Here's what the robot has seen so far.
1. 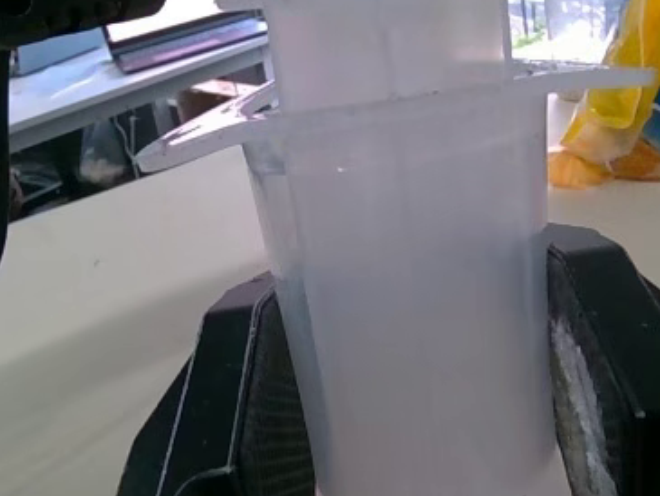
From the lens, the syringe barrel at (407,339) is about 3.1 inches away.
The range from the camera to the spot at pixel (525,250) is 3.2 inches.
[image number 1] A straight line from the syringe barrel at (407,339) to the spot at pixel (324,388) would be 0.5 inches long.
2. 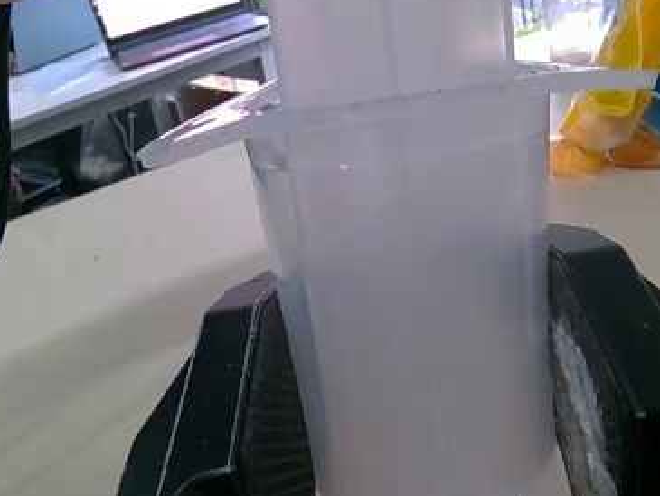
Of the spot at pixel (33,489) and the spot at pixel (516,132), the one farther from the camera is the spot at pixel (33,489).
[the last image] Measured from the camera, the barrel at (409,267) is 3.1 inches away.
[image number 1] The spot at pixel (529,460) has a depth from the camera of 3.4 inches.
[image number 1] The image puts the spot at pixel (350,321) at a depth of 3.1 inches.
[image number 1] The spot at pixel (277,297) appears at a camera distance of 3.4 inches.
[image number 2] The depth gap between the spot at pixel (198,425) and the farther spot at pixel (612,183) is 12.7 inches.
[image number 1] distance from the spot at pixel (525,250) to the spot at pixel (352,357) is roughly 0.9 inches
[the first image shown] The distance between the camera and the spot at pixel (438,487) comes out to 3.4 inches.
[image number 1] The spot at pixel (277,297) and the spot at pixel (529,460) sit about 1.4 inches from each other.
